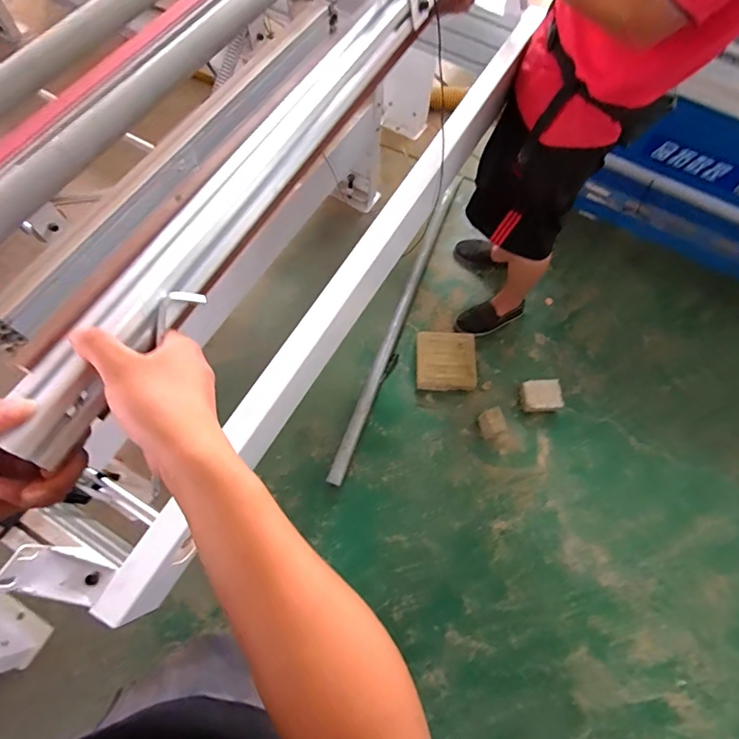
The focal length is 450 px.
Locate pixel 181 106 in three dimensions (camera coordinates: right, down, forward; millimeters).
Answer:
(-405, -567, 970)

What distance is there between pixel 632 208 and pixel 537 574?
134.9 centimetres

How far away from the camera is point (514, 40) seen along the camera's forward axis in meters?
1.018

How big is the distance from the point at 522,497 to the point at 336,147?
48.02 inches

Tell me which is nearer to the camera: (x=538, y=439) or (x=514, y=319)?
(x=538, y=439)

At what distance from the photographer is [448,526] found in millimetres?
1363

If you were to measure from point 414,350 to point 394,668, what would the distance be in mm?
1351

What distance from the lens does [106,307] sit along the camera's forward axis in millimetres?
359

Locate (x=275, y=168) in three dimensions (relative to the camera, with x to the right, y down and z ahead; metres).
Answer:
(-0.094, -0.201, 0.452)

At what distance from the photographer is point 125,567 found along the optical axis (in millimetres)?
570

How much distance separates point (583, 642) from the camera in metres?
1.279

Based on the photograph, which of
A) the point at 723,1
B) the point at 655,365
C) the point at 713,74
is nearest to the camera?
the point at 723,1

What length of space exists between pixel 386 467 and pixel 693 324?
1.296 metres

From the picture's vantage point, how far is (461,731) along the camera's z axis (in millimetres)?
1193

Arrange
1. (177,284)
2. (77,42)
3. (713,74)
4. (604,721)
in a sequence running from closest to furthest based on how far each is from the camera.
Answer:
(177,284), (77,42), (604,721), (713,74)

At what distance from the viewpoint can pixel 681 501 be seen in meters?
1.389

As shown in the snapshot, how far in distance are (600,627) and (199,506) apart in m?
1.399

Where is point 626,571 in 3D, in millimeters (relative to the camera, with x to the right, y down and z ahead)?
(774, 608, 1354)

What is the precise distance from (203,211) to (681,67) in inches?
34.37

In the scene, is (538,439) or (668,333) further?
(668,333)

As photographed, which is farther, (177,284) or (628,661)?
(628,661)

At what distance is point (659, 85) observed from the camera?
2.693 feet

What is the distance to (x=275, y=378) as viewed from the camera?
677mm
